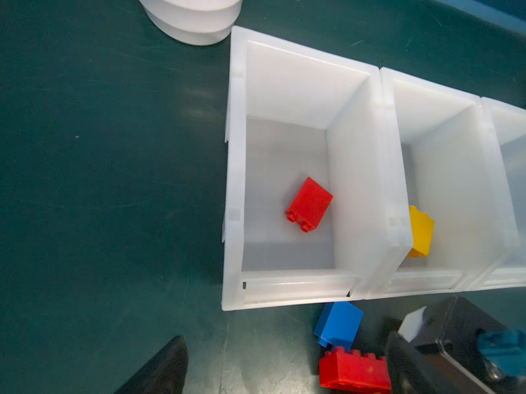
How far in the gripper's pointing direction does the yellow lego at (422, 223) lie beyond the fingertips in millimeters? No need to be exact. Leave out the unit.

133

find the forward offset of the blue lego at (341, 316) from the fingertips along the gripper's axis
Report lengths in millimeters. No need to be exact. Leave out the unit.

79

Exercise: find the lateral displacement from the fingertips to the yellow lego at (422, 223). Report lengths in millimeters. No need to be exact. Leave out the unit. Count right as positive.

141

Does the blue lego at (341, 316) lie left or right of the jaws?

right

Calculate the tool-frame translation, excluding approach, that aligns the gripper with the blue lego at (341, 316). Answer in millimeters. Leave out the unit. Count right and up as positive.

52, -80

